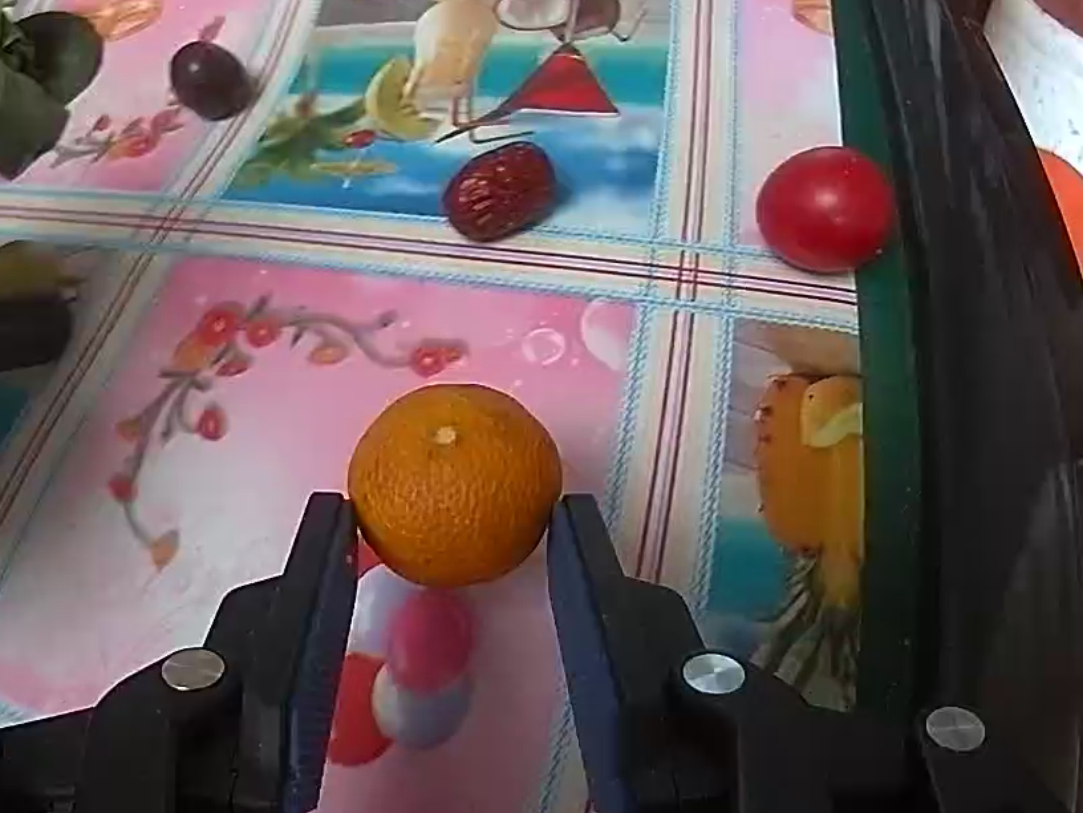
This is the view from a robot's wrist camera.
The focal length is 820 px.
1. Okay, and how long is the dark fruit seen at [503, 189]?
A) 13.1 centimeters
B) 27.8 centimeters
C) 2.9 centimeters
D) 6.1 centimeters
C)
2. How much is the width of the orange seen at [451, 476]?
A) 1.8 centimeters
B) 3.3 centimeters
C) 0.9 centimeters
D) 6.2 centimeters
B)
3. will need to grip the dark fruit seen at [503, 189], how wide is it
2.1 centimeters
